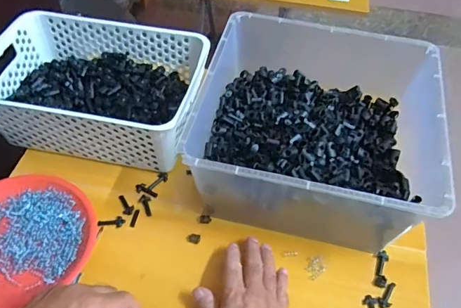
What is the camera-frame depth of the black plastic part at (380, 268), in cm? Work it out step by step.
Edges: (383, 250), (380, 288)
True size across the view ≈ 4.9 cm
Apparent size = sqrt((383 - 380)^2 + (288 - 250)^2) = 38 px
Focal length ≈ 400 px
Depth = focal length * true size / apparent size = 400 * 4.9 / 38 = 51.6 cm
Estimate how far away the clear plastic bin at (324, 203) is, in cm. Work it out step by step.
Edges: (179, 149), (451, 149)
True size across the view ≈ 38.2 cm
Apparent size = 451 - 179 = 272 px
Depth = focal length * true size / apparent size = 400 * 38.2 / 272 = 56.2 cm
